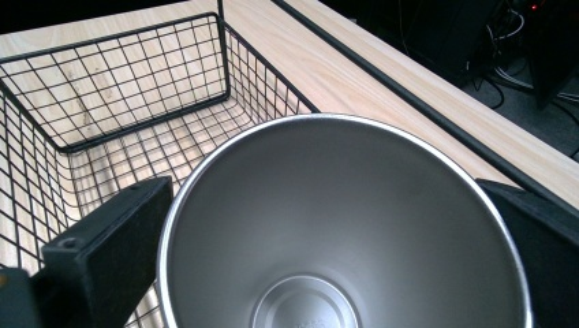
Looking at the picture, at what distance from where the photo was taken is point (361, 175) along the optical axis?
10.6cm

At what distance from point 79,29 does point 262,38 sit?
221 millimetres

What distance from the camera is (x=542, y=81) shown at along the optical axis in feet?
4.124

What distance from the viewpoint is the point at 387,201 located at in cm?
10.5

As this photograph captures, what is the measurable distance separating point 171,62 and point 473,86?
1588mm

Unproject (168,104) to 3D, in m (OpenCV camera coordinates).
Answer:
(-0.112, -0.055, 0.276)

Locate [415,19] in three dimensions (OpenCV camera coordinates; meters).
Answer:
(0.595, -0.676, 1.385)

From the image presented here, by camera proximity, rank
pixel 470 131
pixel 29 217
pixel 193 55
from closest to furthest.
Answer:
pixel 29 217, pixel 470 131, pixel 193 55

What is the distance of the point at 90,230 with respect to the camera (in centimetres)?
5.4

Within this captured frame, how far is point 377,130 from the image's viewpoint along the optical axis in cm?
8.4

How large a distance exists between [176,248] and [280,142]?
0.037m

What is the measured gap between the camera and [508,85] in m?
1.490

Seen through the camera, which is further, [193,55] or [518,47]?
[518,47]

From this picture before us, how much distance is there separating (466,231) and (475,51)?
1583mm

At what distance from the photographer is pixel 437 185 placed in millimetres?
92

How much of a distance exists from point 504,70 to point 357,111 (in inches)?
67.86

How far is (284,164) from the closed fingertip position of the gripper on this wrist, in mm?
24

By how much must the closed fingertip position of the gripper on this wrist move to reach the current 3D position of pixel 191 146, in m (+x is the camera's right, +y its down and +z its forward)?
(-0.087, -0.020, 0.128)

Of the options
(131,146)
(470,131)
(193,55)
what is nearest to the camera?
(131,146)

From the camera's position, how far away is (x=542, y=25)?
57.33 inches

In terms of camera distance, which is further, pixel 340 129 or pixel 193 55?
pixel 193 55

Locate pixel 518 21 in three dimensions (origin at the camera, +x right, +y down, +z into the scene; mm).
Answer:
(1054, -656, 1355)

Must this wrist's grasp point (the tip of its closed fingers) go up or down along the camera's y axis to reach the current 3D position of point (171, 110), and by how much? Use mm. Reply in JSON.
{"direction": "up", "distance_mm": 56}

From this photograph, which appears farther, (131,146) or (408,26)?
(408,26)

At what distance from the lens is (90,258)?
49 mm

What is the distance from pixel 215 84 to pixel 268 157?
24.1 centimetres

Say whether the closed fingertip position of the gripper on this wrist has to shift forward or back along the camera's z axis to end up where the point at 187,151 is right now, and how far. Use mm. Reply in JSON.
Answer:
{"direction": "forward", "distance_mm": 127}
